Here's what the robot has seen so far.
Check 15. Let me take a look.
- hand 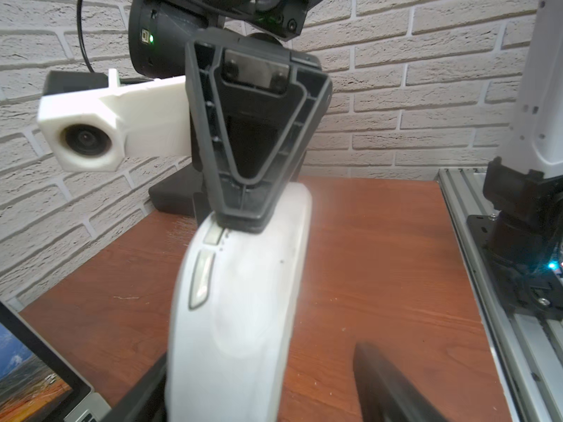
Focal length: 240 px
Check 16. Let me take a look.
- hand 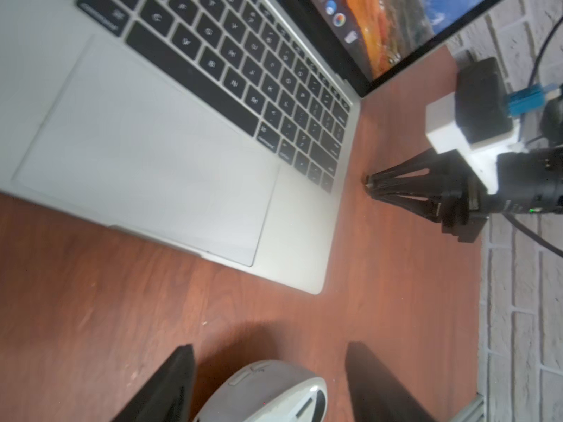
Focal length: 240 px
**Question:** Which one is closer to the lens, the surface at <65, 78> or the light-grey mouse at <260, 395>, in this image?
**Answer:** The surface at <65, 78>.

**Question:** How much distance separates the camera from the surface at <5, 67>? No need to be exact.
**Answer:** 4 inches.

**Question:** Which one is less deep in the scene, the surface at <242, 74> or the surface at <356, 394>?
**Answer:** The surface at <356, 394>.

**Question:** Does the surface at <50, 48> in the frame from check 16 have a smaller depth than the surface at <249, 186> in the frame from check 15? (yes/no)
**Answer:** No.

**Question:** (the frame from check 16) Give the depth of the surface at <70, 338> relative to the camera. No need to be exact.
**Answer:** 5 inches.

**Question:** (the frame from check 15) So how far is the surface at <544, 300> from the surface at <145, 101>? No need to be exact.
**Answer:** 19 inches.

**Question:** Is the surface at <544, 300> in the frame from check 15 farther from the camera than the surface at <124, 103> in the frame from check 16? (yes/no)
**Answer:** Yes.

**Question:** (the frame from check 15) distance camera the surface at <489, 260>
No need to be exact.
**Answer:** 15 inches.

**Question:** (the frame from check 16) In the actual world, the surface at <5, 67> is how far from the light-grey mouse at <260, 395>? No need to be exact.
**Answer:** 8 inches.

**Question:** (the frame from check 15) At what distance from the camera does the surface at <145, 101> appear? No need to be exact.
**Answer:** 5 inches.

